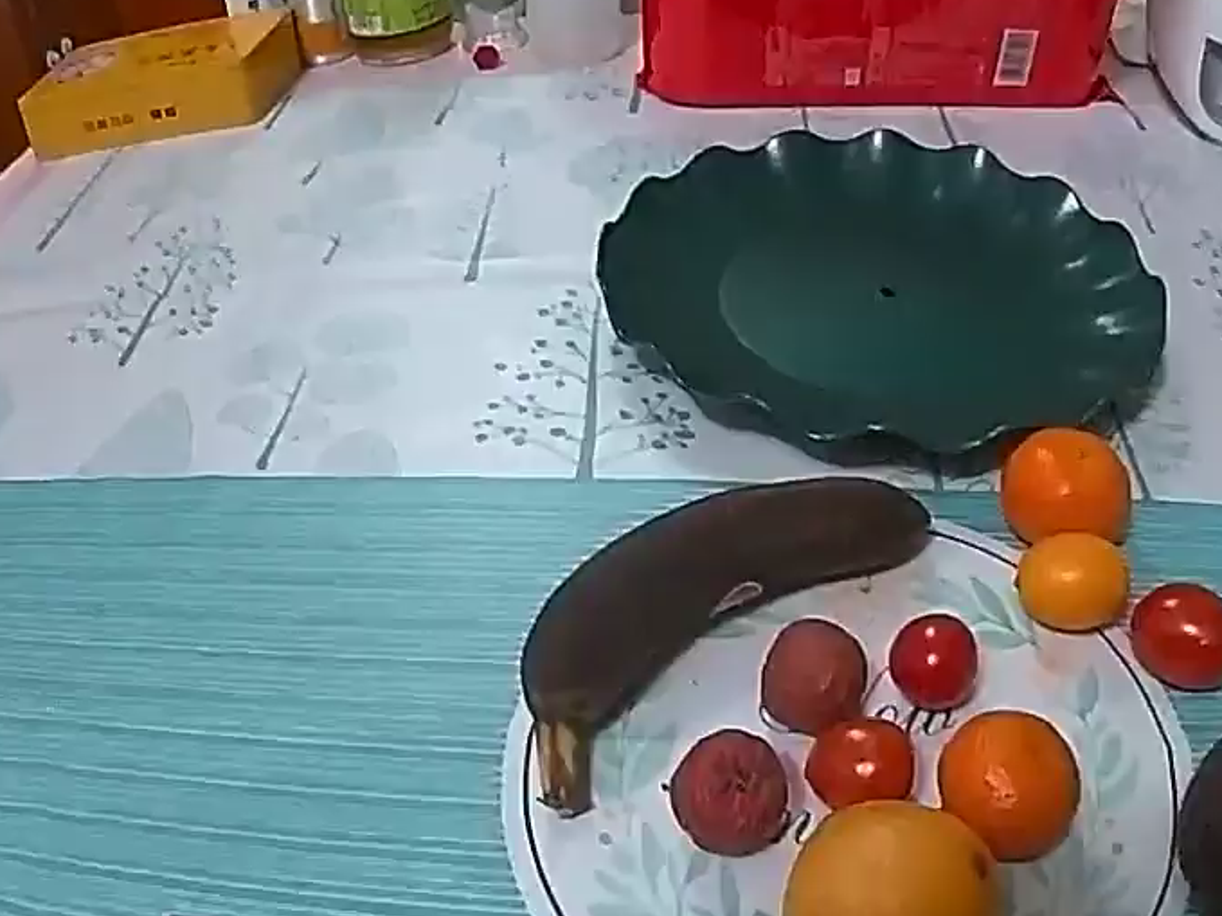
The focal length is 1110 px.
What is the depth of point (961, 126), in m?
0.590
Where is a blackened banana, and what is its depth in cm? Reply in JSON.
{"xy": [634, 603], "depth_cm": 32.1}
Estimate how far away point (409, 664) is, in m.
0.340
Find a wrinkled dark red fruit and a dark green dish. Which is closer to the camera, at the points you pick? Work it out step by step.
Wrinkled dark red fruit: at (724, 790), depth ≈ 28.3 cm
Dark green dish: at (834, 287), depth ≈ 46.3 cm
Depths: 28.3 < 46.3
Closer: wrinkled dark red fruit
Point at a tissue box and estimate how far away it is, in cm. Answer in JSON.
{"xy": [193, 74], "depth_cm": 58.8}
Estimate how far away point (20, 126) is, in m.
1.489
